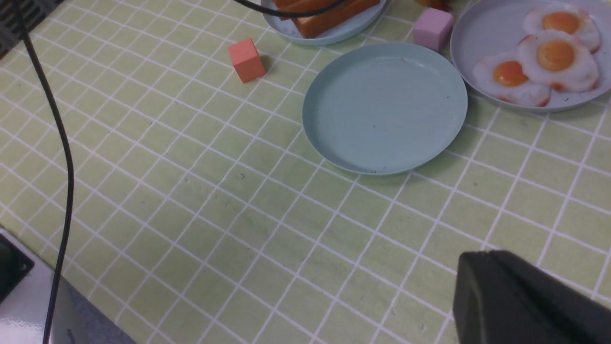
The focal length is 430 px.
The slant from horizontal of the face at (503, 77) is 8 degrees.
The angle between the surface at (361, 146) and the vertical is 90 degrees.
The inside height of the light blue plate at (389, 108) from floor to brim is 13 mm.
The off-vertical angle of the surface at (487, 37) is 88 degrees.
